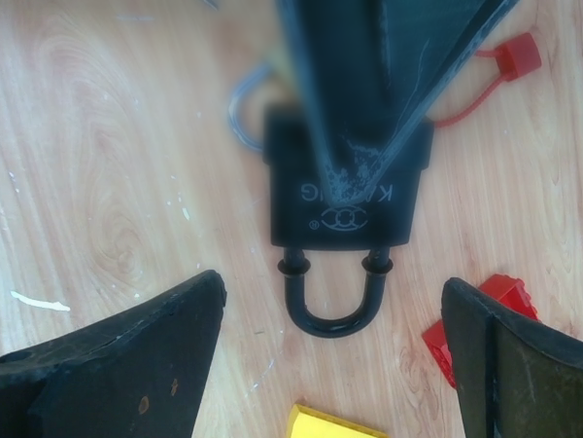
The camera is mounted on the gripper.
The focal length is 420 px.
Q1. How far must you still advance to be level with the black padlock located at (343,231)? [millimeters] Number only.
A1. 12

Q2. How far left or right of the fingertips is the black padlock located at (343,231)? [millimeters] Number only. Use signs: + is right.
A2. 4

